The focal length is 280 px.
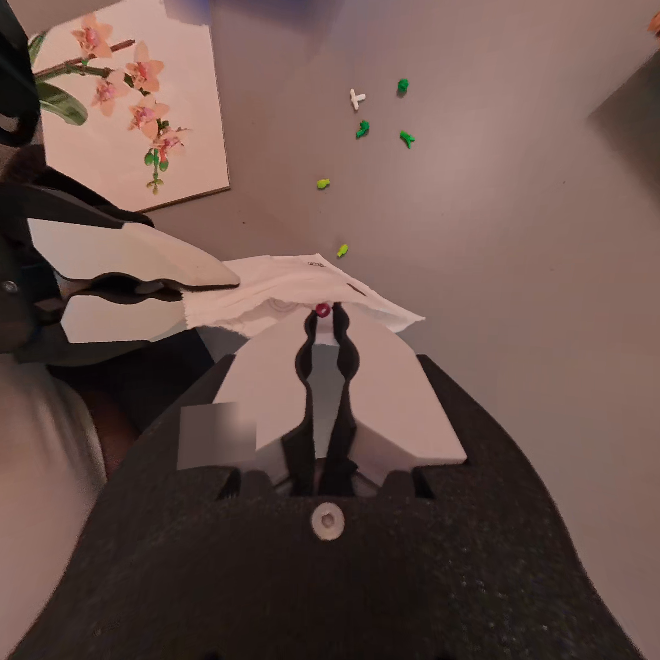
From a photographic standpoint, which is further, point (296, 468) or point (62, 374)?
point (62, 374)

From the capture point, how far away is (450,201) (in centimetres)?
19.6

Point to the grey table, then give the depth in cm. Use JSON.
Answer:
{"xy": [500, 250], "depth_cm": 18.8}

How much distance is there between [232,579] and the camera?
43mm

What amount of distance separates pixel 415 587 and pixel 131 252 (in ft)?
0.524

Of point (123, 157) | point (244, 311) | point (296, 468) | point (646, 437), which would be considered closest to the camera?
point (296, 468)

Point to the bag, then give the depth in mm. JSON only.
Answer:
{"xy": [285, 289], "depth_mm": 142}

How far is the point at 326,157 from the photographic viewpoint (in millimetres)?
213

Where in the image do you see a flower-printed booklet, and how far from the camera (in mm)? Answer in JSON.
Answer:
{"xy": [185, 107], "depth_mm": 235}

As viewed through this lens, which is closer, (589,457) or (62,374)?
(589,457)

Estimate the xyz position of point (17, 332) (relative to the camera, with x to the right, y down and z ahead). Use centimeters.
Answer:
(-15.8, 0.1, 14.0)

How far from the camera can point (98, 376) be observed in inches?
10.79

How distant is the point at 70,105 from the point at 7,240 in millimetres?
225

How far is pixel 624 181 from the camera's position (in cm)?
17.8

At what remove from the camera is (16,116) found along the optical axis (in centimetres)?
64.0

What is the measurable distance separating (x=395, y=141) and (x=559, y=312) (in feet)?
0.539

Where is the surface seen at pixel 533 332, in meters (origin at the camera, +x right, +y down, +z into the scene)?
(0.133, 0.002, 0.181)

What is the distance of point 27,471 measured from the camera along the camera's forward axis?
6.37 inches

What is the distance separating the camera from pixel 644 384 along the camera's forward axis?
16.9 cm

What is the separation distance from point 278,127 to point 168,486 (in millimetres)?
253
